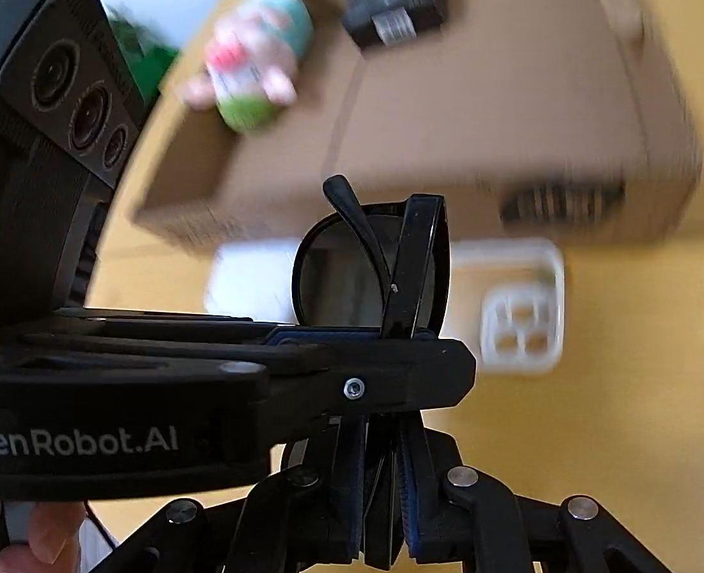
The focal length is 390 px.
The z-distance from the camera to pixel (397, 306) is 4.2 in.
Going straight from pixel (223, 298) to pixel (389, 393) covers 10.6 in.
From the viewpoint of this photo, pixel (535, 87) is 10.0 in away.
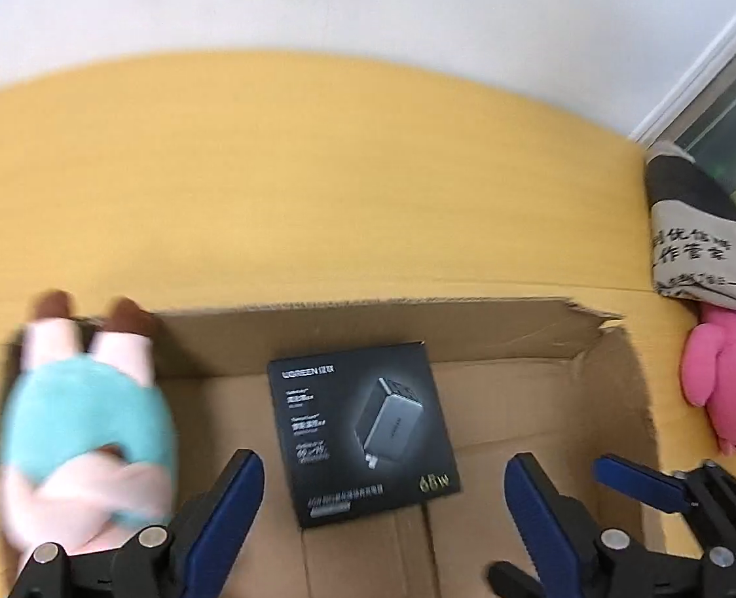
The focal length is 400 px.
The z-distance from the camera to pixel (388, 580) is 8.9 in.
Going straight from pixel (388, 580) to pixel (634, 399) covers 9.4 in.
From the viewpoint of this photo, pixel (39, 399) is 5.4 in away.
